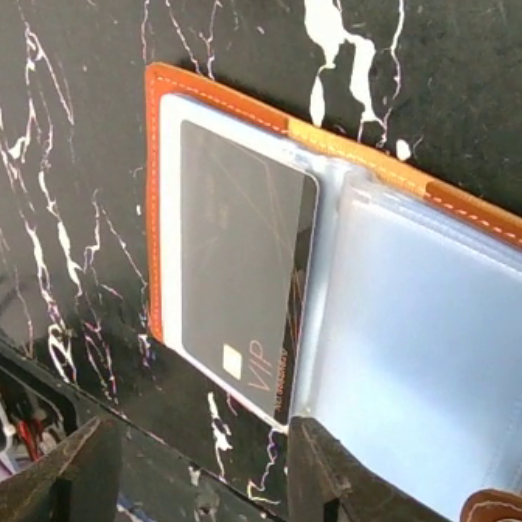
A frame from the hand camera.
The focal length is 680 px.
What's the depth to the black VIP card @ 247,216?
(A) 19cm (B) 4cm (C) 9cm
A
